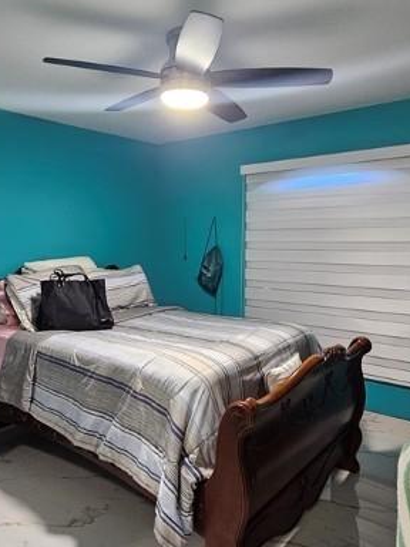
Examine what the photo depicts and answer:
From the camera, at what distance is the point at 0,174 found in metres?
3.27

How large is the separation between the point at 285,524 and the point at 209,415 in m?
0.68

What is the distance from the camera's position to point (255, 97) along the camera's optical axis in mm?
3217

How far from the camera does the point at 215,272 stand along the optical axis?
4.42 m

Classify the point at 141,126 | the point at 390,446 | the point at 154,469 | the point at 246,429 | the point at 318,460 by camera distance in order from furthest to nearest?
the point at 141,126 > the point at 390,446 > the point at 318,460 > the point at 154,469 > the point at 246,429

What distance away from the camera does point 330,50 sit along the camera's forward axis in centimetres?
244

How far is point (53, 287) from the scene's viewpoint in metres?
3.07

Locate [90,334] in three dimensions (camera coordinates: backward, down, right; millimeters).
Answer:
(-2836, 386, -736)

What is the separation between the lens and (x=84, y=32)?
2.09m

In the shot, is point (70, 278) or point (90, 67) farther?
point (70, 278)

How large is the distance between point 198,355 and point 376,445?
1.69 metres

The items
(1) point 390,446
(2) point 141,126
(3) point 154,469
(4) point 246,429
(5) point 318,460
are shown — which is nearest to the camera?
(4) point 246,429

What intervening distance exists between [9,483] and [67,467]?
359 mm

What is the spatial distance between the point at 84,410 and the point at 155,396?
520 mm

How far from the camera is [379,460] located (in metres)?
3.02

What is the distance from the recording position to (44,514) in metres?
2.32

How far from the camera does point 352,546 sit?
2.19 meters

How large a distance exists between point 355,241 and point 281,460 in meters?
2.17

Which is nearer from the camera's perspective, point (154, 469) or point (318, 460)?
point (154, 469)

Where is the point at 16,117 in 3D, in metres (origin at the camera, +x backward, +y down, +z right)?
(-3.37, -1.17, -1.43)

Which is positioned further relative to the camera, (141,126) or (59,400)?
(141,126)

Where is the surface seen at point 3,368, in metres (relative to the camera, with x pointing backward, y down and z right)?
(-2.82, 0.61, -1.30)

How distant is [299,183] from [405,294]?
1205 millimetres
